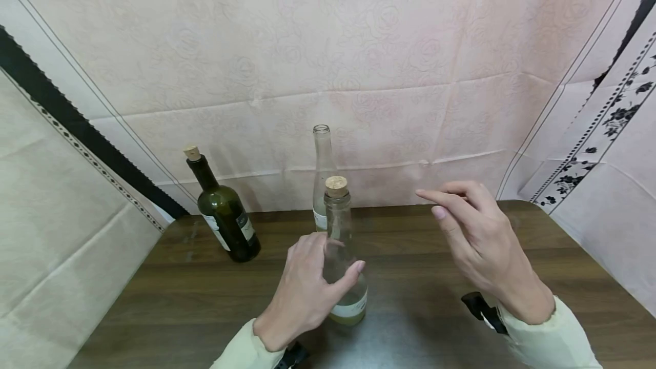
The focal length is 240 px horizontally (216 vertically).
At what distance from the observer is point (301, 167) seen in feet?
1.886

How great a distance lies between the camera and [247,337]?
0.282m

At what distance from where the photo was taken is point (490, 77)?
1.434 feet

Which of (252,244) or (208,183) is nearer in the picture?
(208,183)

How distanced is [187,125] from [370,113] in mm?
346

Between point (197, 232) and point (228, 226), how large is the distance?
23.0 centimetres

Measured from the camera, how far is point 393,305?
457 millimetres

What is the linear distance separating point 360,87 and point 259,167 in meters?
0.292

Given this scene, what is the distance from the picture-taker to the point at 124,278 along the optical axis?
53.2 cm

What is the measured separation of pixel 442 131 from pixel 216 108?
43.8cm

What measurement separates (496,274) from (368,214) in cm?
41.9

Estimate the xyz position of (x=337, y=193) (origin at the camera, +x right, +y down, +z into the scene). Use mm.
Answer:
(7, 9, 242)

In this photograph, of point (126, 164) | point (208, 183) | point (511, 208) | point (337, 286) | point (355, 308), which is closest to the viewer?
point (337, 286)

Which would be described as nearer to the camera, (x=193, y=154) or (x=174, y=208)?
(x=193, y=154)

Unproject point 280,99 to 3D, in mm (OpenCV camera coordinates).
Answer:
(-90, -172, 441)

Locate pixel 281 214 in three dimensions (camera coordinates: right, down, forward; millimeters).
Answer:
(-137, 94, 682)

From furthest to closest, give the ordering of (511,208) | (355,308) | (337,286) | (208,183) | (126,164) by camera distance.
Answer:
1. (511,208)
2. (126,164)
3. (208,183)
4. (355,308)
5. (337,286)

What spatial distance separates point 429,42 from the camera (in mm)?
369

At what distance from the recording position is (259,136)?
49.5cm

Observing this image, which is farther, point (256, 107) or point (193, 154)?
point (256, 107)

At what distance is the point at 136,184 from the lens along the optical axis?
573 millimetres

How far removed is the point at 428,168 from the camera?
1.857ft

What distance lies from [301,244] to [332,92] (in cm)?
29.6
